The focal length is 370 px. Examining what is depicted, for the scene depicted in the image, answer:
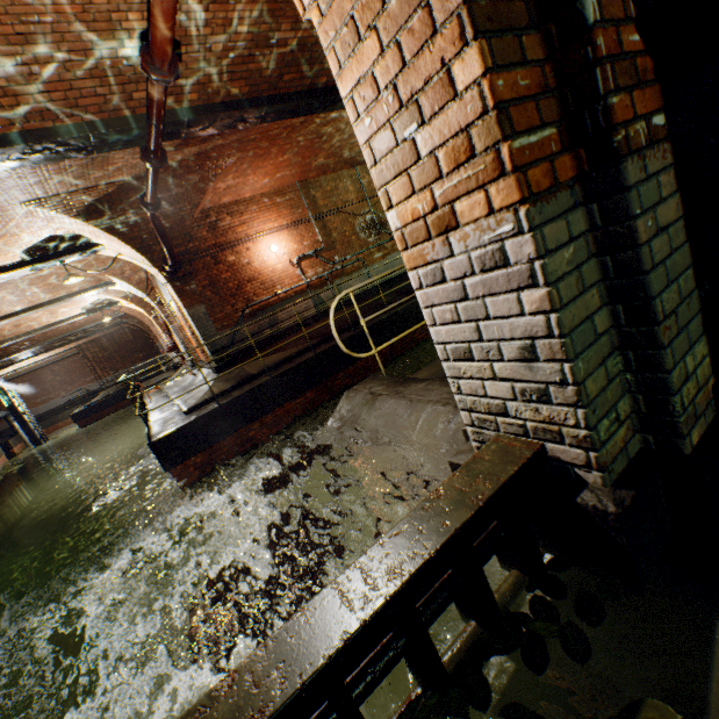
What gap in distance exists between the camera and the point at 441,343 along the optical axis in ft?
5.84

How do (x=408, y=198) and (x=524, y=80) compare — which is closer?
(x=524, y=80)

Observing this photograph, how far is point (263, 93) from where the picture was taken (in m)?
5.79

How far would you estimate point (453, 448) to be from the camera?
101 inches

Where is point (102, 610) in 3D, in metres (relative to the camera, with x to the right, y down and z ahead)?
(-8.46, 8.29, 12.24)

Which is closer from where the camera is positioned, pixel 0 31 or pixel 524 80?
pixel 524 80

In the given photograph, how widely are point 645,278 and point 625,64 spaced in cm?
66

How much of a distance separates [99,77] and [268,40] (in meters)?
2.15

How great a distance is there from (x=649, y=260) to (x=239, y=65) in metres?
5.94

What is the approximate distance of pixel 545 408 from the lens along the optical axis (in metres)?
1.47

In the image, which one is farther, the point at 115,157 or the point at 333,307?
the point at 115,157

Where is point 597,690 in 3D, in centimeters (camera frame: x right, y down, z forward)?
(79, 110, 122)

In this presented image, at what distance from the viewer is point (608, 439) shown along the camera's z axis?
1404mm

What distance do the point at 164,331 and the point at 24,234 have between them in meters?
9.70

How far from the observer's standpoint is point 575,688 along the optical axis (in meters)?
1.25

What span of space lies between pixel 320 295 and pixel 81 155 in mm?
7092

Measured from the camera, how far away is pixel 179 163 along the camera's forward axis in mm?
7616

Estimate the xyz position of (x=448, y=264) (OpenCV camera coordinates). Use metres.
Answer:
(0.37, -0.39, 1.52)

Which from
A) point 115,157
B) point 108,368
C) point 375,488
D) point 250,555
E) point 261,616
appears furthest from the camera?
point 108,368

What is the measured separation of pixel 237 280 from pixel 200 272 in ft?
3.16

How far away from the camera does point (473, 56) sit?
43.0 inches

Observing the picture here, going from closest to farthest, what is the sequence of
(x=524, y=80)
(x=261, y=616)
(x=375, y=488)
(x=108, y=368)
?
(x=524, y=80) → (x=261, y=616) → (x=375, y=488) → (x=108, y=368)

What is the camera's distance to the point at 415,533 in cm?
137
